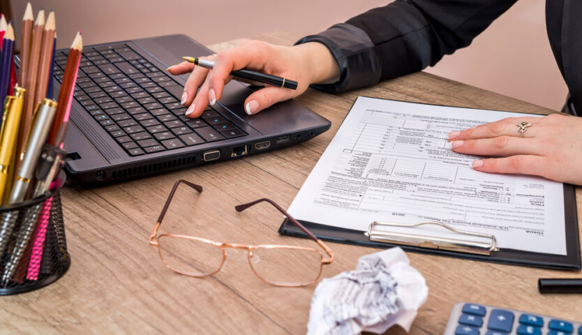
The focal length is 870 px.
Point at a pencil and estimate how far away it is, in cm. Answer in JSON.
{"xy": [31, 79], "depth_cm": 57.4}
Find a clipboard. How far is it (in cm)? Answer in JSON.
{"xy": [458, 245], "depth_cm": 64.9}
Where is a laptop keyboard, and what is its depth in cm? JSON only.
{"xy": [140, 102], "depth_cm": 81.3}
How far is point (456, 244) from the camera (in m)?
0.649
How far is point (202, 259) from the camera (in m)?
0.634
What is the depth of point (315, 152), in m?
0.796
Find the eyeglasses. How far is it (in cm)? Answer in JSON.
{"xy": [257, 256], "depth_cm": 63.8}
